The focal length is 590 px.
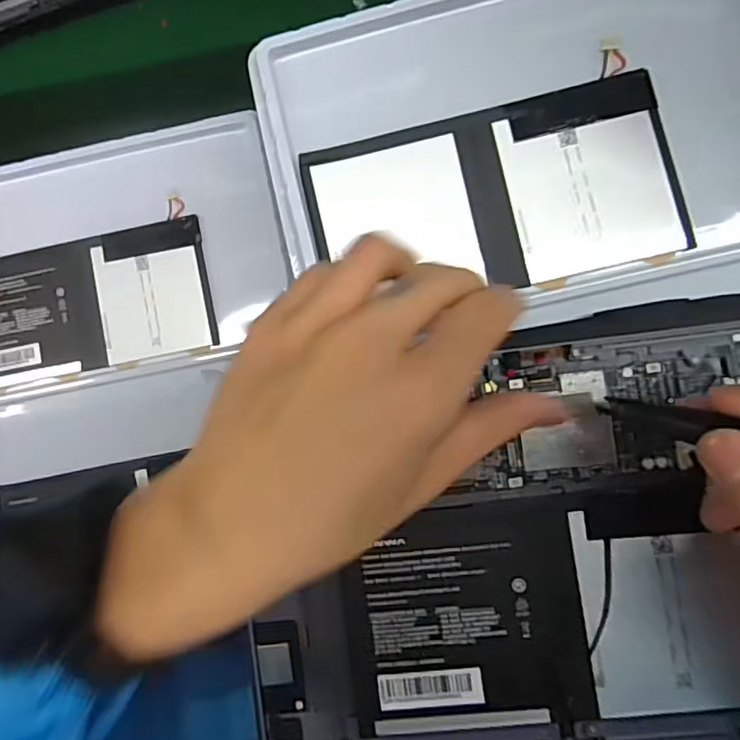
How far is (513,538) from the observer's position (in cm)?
27.7

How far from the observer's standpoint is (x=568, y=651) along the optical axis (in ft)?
0.92

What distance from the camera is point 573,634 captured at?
0.925ft

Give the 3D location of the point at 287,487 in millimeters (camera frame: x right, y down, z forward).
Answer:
(-27, 36, 191)

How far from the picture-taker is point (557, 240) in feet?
0.99

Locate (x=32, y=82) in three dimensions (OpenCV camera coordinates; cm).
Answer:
(-26.1, -22.3, 40.2)

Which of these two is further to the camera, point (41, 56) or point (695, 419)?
point (41, 56)

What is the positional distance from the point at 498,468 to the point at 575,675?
89 mm

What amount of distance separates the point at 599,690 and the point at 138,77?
20.63 inches

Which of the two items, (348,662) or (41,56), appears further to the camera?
(41,56)

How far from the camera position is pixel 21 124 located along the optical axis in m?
0.45

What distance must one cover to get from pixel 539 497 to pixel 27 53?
18.08 inches

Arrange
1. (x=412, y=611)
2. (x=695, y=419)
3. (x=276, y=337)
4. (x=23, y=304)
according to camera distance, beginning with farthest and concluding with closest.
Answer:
(x=23, y=304) > (x=412, y=611) > (x=695, y=419) > (x=276, y=337)

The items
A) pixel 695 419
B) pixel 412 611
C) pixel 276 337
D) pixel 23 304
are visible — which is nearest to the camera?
pixel 276 337

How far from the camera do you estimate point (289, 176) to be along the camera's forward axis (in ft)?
0.94

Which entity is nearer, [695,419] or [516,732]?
[695,419]

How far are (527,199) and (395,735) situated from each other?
251mm

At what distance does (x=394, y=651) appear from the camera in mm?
275

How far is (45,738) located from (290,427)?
14.7 cm

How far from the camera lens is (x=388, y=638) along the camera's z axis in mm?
274

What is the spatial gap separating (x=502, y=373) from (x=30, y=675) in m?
0.21

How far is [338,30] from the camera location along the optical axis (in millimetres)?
285

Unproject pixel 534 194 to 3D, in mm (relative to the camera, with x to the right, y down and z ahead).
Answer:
(79, -88, 299)
